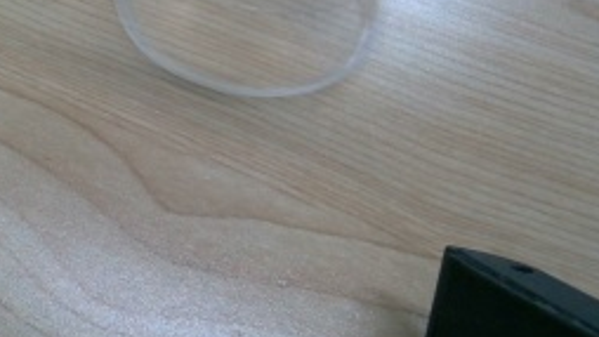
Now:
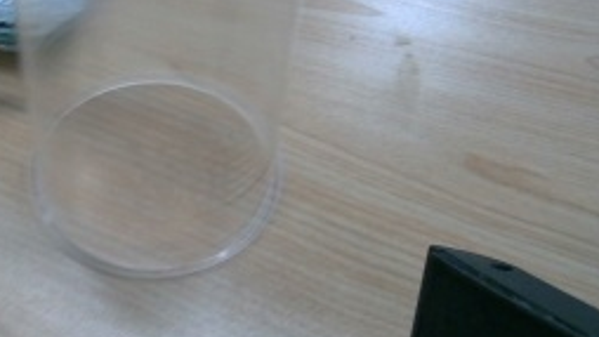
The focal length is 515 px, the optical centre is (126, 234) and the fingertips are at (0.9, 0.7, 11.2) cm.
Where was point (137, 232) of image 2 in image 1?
[232, 53]
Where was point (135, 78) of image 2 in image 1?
out of view
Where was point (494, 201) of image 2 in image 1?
out of view
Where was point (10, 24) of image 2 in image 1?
out of view
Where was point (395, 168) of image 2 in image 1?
[496, 7]
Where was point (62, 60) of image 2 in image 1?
out of view
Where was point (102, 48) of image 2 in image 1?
out of view
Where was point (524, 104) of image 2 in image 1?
out of view
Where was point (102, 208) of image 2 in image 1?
[193, 30]
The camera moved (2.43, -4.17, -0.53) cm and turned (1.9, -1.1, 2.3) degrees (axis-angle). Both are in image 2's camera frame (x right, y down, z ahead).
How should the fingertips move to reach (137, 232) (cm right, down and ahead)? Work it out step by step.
Match in image 1: (232, 53)
Lens distortion: small
Corrected for the turn = (232, 53) rotated by (-1.9, 1.1, -2.3) degrees = (234, 67)
Disparity in y = 67 − 232 = -165 px
Pixels from centre = 67 − 234 = -167 px
Depth = (focal length × move down − pixels from centre × move ahead) / disparity = (515 × (-4.17) − (-167) × (-0.53)) / (-165) = (-2147.55 − 88.51) / (-165) = -2236.06 / (-165) = 13.6 cm
Right of the camera = (x − centre x) × depth / focal length = (137 − 126) × 13.6 / 515 = 0.3 cm
Down from the camera = (y − centre y) × depth / focal length = (232 − 234) × 13.6 / 515 = -0.1 cm
From the fingertips = (right, down, depth) − fingertips = (0.3, -0.1, 13.6) − (0.9, 0.7, 11.2) = (-0.6, -0.8, 2.4) cm
Would closing now pinch that exact spot? no
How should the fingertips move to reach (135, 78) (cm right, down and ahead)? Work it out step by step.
Match in image 1: out of view, so can't triangulate
Depth by eye ≈ 16.0 cm
Right of the camera = (x − centre x) × depth / focal length = (135 − 126) × 16.0 / 515 = 0.3 cm
Down from the camera = (y − centre y) × depth / focal length = (78 − 234) × 16.0 / 515 = -4.8 cm
From the fingertips = (right, down, depth) − fingertips = (0.3, -4.8, 16.0) − (0.9, 0.7, 11.2) = (-0.6, -5.5, 4.8) cm
Would closing now pinch that exact spot? no
